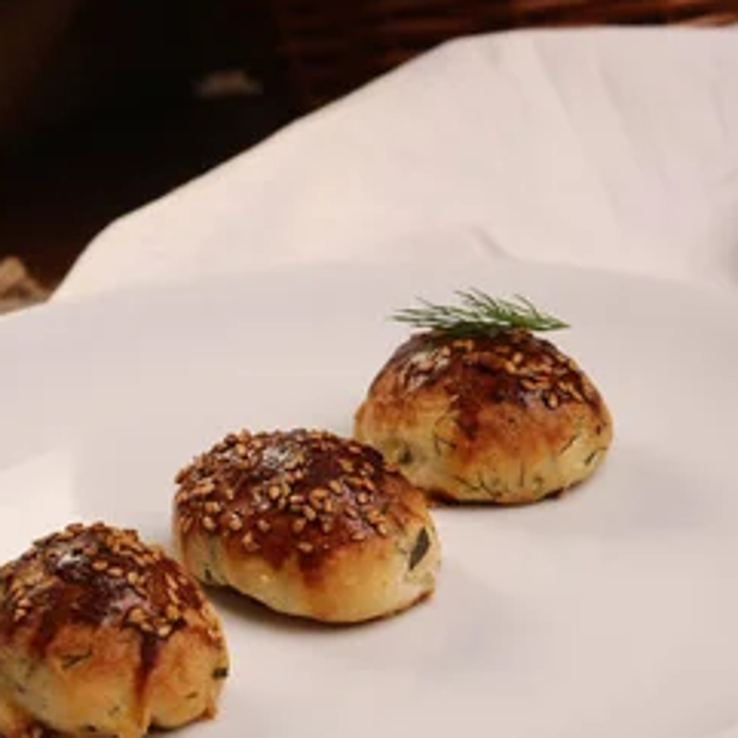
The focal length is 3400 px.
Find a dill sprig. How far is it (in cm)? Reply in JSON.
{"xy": [479, 316], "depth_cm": 89.8}
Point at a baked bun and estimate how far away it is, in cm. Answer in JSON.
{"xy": [90, 644], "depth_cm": 70.9}
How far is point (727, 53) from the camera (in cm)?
105.2
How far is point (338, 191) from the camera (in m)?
1.026
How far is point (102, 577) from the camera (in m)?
0.735
